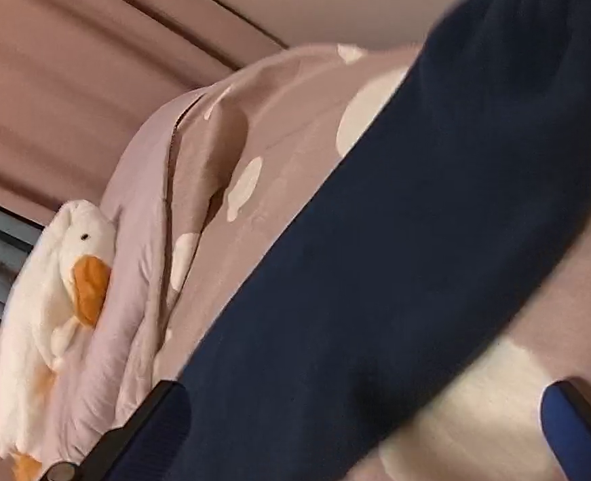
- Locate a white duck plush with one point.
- [49, 310]
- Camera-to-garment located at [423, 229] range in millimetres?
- Approximately 154 mm.
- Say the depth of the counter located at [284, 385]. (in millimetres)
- Can't see any counter.
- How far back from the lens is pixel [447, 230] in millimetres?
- Approximately 144 mm.
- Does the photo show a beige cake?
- No.
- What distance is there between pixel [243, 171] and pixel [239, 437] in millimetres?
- Approximately 271 mm.
